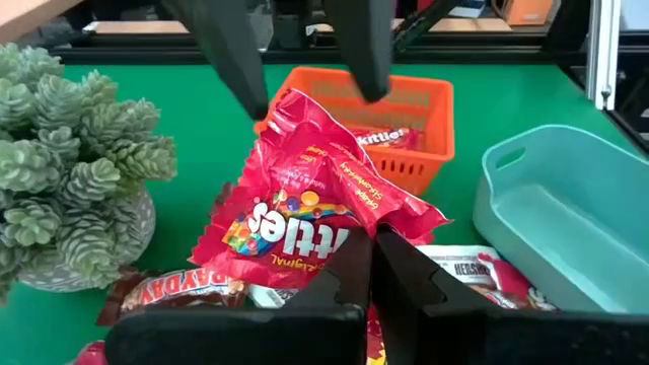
Would you say the spot at 208,132 or the spot at 96,66 is farther from the camera? Answer: the spot at 96,66
If I'm looking through this camera, how far away is the spot at 38,254 in mm? Answer: 155 mm
Distance of the spot at 263,242 from the lens in mm? Answer: 115 mm
